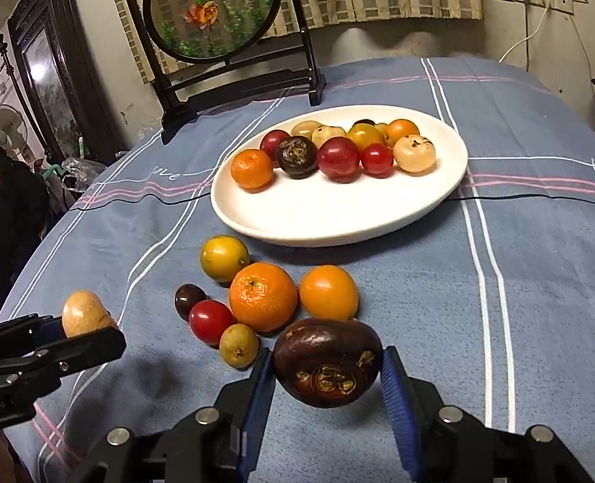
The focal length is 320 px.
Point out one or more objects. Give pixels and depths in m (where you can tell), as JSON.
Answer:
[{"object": "dark brown fruit", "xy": [328, 362], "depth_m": 0.103}, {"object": "white oval plate", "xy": [335, 219], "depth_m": 0.270}, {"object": "dark plum", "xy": [189, 299], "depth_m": 0.223}, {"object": "small tan fruit", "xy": [239, 345], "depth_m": 0.186}, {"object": "person", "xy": [7, 198]}, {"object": "red tomato", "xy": [209, 319], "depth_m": 0.202}]

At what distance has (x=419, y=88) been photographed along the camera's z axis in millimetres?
449

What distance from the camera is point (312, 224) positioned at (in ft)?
0.891

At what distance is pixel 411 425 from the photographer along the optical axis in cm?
6.7

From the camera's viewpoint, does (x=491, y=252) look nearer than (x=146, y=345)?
Yes

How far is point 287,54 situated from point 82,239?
49.6 centimetres

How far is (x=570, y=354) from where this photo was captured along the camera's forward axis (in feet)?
0.403

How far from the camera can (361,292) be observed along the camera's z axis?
0.681 ft

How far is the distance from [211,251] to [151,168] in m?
0.388

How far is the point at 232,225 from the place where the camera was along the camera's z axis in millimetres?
253

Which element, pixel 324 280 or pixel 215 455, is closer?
pixel 215 455

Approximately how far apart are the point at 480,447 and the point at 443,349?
0.381 feet

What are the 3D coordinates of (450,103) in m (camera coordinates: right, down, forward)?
(0.214, -0.208, 0.387)

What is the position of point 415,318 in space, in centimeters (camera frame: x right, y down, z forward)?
(7.3, 4.8, 18.2)

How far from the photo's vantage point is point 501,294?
169 mm

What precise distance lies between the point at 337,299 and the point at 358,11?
43.47 inches

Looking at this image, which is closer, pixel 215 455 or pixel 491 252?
pixel 215 455

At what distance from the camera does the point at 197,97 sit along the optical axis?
0.642 metres
